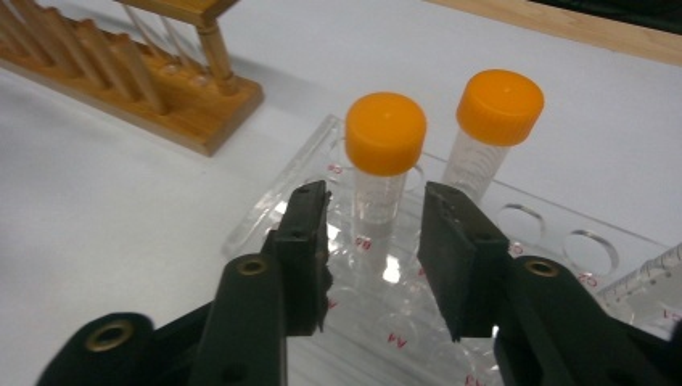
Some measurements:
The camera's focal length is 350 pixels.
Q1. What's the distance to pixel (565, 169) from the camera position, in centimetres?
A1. around 23.0 cm

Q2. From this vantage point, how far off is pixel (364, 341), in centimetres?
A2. around 16.9 cm

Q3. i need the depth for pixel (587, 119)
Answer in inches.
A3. around 10.1 in

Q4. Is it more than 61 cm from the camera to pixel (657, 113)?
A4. no

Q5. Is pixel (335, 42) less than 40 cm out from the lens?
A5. yes

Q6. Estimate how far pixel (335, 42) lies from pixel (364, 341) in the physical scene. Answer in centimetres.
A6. around 25.5 cm

